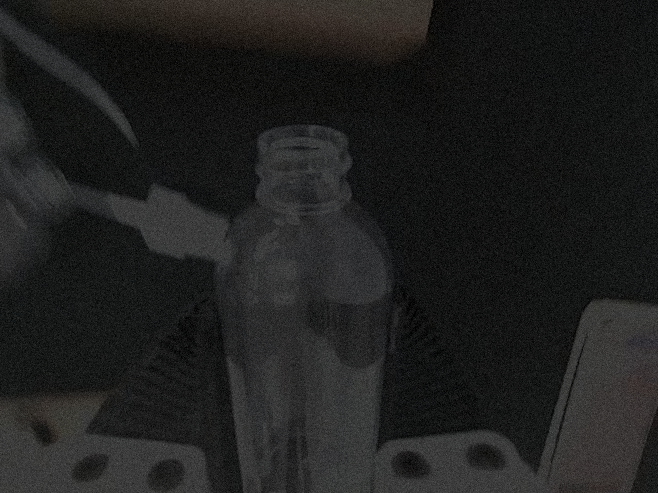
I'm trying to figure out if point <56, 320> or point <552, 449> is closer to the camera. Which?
point <56, 320>
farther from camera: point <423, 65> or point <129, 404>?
point <423, 65>
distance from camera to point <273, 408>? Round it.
0.12 m
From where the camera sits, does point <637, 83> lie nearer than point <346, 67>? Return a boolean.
false
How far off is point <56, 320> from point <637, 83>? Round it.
0.34 m
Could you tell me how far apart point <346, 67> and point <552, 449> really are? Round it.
0.27 m
